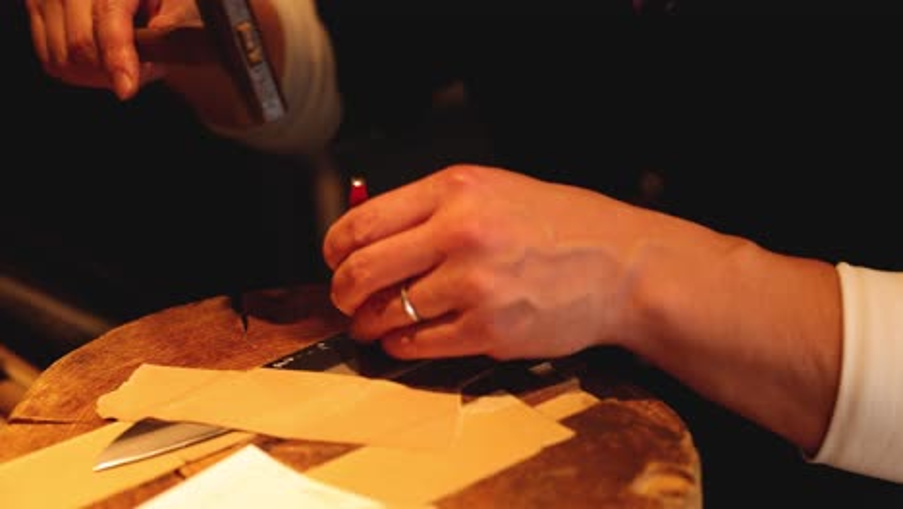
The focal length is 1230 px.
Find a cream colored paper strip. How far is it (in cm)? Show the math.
Position in the image: (290, 403)
Endpoints: (105, 396), (456, 419)
Apparent size = √((456 - 105)² + (419 - 396)²) = 352 px
Real size ≈ 13.0 cm
Depth = focal length × real size / apparent size = 1230 × 13.0 / 352 = 45.4 cm
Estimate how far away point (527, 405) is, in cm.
44.8
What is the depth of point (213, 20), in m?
0.546
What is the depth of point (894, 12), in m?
0.516
